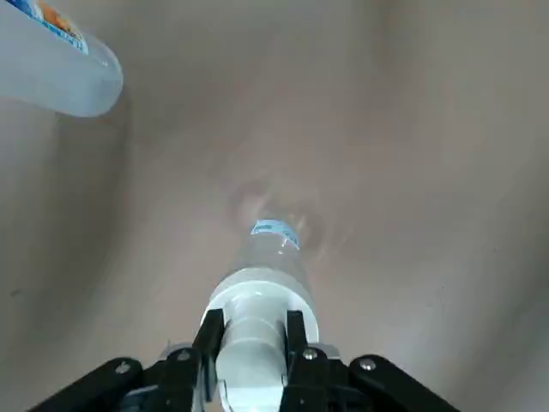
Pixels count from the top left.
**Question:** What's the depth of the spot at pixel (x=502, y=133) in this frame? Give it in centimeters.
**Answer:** About 40.7cm from the camera.

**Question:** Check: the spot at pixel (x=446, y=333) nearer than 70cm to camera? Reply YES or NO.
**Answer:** YES

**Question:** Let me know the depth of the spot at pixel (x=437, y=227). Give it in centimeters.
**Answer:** It's roughly 41.7cm from the lens.

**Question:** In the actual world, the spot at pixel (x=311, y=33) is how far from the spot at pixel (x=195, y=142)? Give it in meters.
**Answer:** Best guess: 0.192m.

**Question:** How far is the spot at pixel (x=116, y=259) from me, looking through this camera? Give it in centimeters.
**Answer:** It's roughly 41.6cm from the lens.

